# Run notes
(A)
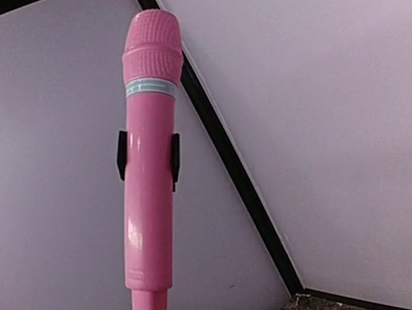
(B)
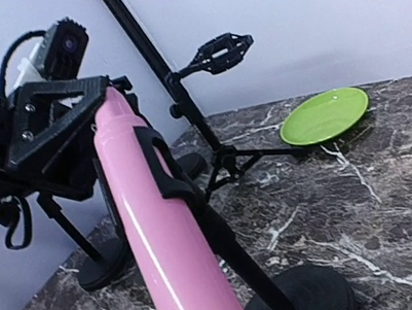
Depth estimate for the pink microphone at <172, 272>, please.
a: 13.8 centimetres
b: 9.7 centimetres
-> a
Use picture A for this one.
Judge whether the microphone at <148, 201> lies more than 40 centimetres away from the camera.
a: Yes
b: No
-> b
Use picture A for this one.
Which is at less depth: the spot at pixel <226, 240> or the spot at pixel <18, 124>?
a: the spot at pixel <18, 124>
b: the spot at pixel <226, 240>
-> a
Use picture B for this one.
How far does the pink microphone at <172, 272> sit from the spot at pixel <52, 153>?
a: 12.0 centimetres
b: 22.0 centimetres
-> a
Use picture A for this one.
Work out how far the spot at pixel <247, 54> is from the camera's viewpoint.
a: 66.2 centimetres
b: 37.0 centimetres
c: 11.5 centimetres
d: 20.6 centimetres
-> a
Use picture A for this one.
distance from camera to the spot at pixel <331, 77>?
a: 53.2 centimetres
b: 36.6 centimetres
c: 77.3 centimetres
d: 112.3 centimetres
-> a
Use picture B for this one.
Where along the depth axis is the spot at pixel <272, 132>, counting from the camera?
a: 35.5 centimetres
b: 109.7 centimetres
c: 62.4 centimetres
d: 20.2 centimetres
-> c
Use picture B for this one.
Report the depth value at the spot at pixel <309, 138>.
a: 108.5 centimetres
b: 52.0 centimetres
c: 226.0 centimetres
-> b
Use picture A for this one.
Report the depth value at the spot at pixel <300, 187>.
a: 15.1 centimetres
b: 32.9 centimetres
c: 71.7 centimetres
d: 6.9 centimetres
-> c
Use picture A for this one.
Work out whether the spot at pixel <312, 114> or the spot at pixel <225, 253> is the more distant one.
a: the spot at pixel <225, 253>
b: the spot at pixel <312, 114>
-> a
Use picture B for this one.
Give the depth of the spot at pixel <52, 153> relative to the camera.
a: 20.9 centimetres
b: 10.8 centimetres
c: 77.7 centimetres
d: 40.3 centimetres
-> a
